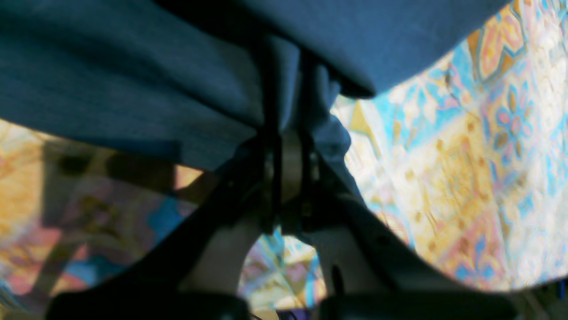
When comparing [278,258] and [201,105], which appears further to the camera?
[278,258]

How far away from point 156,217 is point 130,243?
1.3cm

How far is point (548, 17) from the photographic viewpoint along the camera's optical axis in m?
0.185

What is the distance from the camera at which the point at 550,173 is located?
8.75 inches

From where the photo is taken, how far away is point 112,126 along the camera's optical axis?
81mm

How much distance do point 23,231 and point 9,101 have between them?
42mm

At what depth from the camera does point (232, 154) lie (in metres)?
0.098

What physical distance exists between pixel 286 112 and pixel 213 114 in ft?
0.098

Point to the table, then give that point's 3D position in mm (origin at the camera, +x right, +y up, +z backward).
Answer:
[444, 155], at (101, 4, -155)

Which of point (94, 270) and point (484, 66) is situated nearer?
point (94, 270)

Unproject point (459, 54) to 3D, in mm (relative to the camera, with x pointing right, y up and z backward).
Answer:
(109, 68, -151)

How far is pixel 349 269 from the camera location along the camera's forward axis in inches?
2.70

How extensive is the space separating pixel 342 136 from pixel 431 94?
0.246 ft

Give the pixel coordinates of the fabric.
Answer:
(133, 89)

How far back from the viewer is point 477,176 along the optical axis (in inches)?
6.83

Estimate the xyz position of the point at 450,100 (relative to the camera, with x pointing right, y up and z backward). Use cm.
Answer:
(10.3, 4.0, -15.3)

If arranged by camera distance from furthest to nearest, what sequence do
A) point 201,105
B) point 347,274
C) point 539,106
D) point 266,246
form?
point 539,106
point 266,246
point 201,105
point 347,274

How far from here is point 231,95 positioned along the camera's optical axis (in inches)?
3.70

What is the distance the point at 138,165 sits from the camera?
3.45 inches
